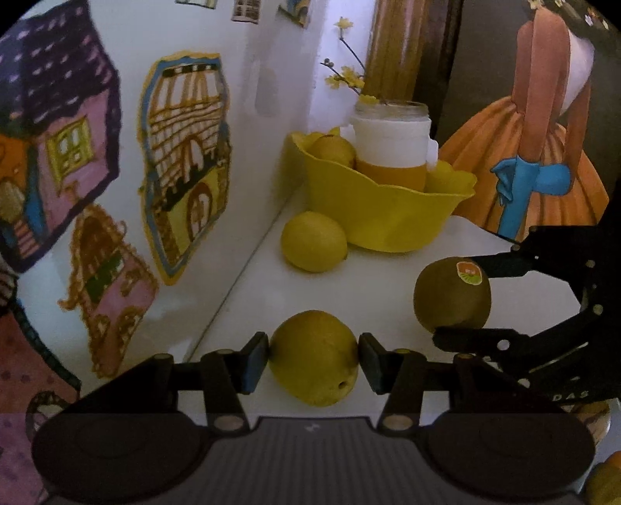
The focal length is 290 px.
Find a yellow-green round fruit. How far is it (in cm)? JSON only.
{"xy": [313, 349], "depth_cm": 13.9}
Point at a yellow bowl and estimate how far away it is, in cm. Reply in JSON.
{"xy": [382, 218], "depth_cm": 26.4}
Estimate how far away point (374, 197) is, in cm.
24.6
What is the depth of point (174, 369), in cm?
9.1
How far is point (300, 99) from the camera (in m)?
0.284
